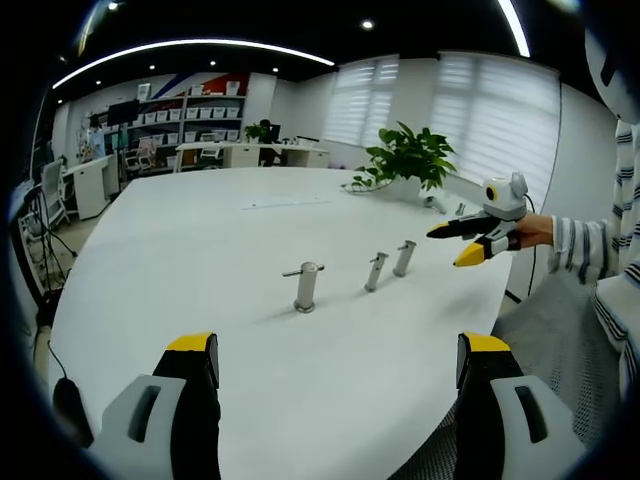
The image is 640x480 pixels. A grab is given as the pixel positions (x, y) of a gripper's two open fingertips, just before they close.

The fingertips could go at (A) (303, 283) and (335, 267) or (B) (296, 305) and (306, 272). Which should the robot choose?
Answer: B

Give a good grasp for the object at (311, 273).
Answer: [[285, 278], [326, 297]]

